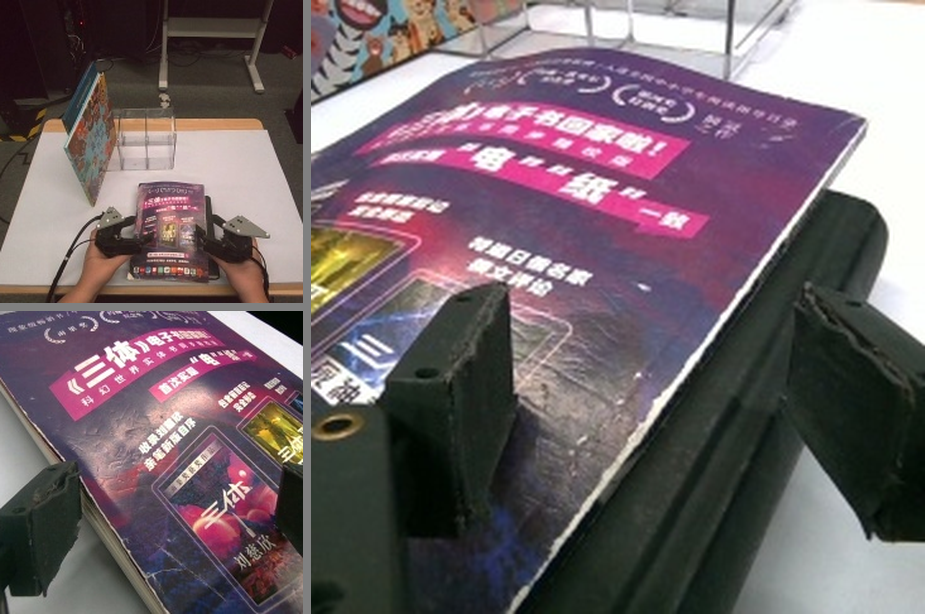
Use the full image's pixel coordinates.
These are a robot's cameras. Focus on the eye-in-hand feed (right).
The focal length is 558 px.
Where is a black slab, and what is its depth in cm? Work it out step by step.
Position in the image: (757, 384)
Edges: (677, 395), (787, 477)
Apparent span = sqrt((787 - 677)^2 + (477 - 395)^2) = 137 px
Real span ≈ 2.9 cm
Depth = focal length * real span / apparent span = 558 * 2.9 / 137 = 11.8 cm
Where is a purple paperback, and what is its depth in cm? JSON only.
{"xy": [514, 203], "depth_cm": 15.9}
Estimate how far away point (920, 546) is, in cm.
12.8
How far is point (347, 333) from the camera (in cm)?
11.8
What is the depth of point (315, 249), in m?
0.153
